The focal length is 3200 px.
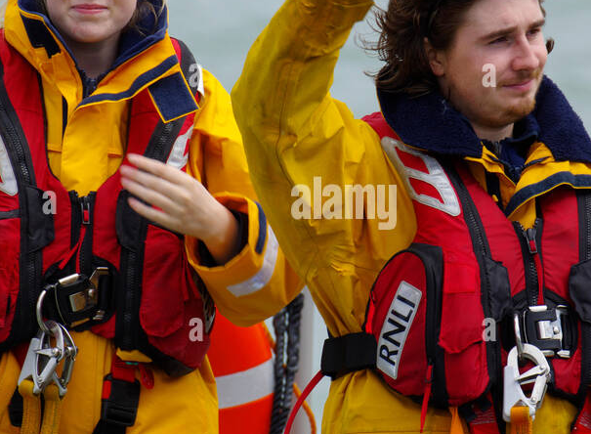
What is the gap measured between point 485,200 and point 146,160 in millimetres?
557

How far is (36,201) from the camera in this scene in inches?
203

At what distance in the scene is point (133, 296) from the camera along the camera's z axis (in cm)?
518

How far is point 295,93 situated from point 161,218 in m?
0.32

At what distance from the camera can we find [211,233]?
4971mm

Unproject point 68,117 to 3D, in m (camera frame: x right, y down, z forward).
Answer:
(-0.37, -0.16, 5.26)

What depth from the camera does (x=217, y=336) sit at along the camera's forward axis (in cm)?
617

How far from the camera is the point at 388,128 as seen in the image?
16.9ft

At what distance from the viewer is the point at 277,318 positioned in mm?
6343

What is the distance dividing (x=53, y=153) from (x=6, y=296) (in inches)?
11.2

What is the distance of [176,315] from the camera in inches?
204

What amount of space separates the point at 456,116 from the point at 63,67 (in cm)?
71

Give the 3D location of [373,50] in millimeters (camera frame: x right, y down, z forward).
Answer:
(135, -287, 5517)

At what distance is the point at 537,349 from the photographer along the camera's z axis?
4798 millimetres

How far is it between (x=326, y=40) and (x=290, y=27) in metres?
0.06

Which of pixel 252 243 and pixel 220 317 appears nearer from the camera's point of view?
pixel 252 243

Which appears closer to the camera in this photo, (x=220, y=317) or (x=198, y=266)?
(x=198, y=266)

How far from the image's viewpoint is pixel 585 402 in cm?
498

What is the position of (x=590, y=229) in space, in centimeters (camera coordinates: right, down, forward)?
(46, 2, 501)

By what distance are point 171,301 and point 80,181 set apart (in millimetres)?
246

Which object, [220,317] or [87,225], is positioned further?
[220,317]
